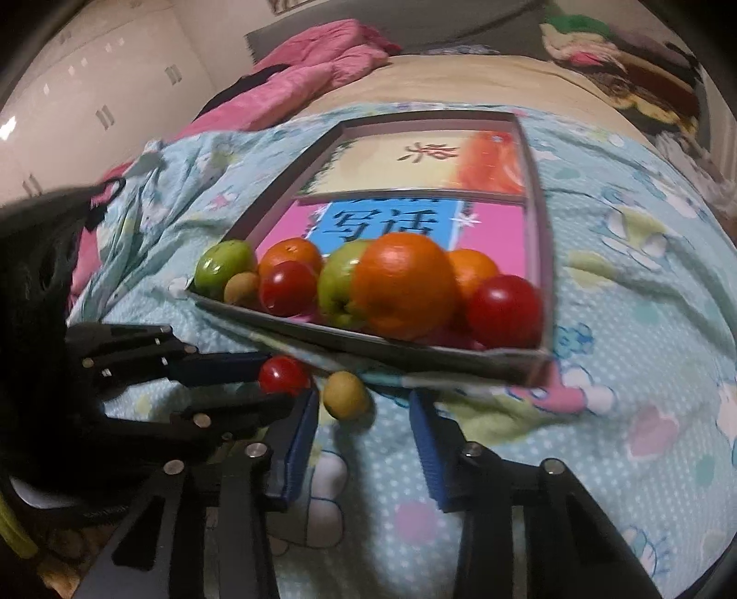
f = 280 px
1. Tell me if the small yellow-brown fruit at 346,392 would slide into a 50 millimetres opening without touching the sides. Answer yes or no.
yes
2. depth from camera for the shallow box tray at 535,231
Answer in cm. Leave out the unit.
14.0
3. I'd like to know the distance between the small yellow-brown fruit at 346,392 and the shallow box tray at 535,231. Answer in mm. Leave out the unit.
141
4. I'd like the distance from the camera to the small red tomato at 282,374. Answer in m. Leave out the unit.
0.137
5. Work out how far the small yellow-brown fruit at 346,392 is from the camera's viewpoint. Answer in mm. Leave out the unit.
126
